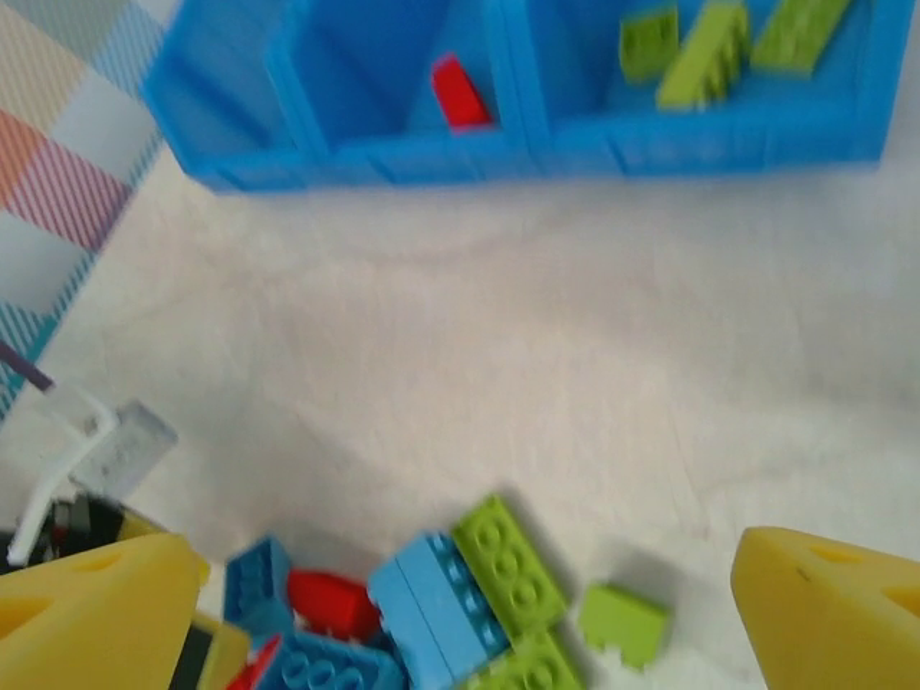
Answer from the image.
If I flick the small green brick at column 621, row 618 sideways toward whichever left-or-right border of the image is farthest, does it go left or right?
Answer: Left
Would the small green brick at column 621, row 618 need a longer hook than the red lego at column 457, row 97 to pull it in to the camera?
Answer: No
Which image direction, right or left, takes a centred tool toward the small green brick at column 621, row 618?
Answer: Right
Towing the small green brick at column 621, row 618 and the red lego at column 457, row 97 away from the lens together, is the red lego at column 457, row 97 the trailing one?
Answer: No
